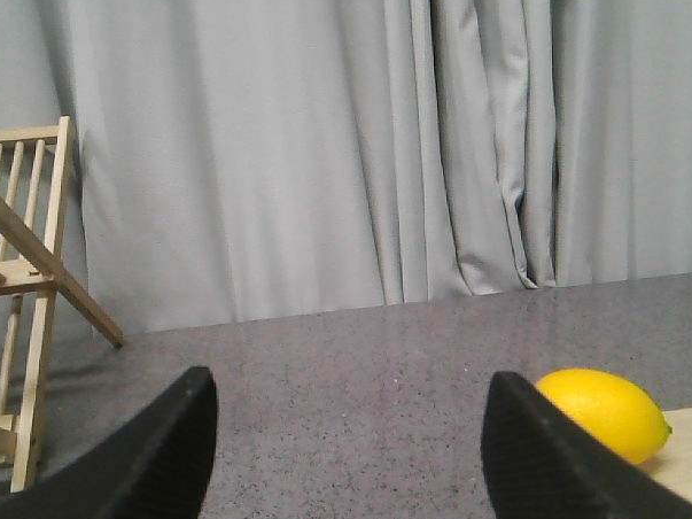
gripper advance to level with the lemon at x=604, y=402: 20 centimetres
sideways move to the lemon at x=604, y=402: Right 16 centimetres
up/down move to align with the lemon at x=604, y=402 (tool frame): Down 15 centimetres
